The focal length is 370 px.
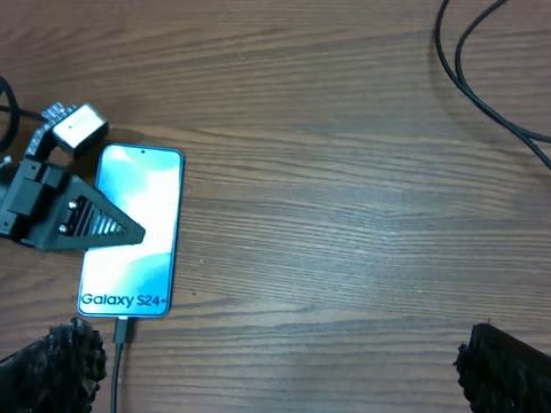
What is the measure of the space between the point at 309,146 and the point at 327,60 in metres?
0.096

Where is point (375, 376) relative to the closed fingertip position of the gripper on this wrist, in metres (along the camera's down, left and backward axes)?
(0.106, -0.080, -0.209)

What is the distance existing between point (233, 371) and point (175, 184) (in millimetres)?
180

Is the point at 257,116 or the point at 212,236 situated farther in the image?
the point at 257,116

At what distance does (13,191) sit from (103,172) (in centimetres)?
8.9

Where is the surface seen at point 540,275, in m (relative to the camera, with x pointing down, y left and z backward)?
(0.058, -0.222, -0.302)

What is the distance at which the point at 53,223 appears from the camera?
0.993ft

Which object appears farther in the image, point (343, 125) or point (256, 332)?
point (343, 125)

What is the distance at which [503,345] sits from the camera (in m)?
0.080

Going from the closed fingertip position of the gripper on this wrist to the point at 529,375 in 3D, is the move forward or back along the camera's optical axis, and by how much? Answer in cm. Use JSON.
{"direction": "back", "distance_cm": 2.5}

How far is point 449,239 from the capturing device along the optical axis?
32.0 centimetres

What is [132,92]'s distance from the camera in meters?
0.405

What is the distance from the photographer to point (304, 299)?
0.327 meters

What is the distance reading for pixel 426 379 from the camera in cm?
29.8

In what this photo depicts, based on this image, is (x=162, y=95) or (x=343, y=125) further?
(x=162, y=95)

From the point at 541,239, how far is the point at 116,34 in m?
0.480

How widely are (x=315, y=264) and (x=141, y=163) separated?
0.193 m

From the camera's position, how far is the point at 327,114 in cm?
36.4

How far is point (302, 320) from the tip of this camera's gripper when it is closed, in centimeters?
23.8

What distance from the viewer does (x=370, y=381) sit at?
30.4 cm

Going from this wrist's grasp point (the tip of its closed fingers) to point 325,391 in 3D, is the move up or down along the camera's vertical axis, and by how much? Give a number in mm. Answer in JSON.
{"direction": "down", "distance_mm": 120}

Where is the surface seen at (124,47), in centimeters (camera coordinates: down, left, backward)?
(-17.9, 16.9, -42.1)

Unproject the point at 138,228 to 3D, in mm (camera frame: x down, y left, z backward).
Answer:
(20, 125, -343)

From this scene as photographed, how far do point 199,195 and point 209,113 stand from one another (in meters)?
0.088

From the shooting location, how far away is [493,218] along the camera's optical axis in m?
0.319
